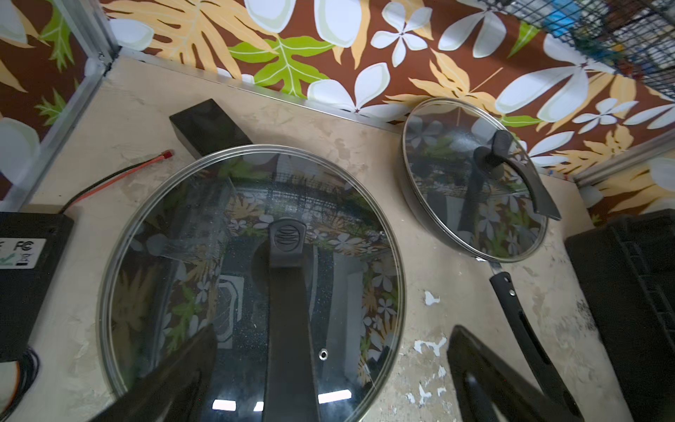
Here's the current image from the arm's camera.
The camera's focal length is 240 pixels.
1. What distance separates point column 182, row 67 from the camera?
Approximately 17.6in
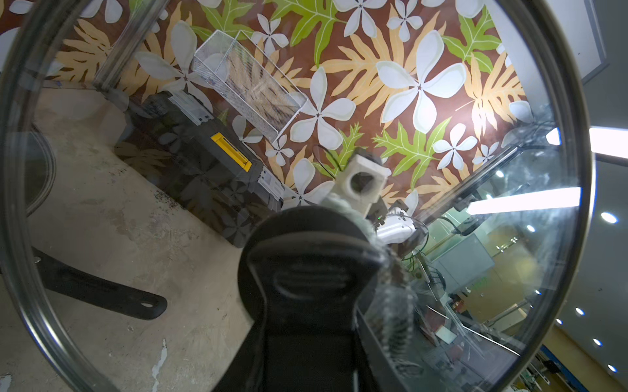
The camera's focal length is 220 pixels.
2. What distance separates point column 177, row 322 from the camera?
Approximately 15.7in
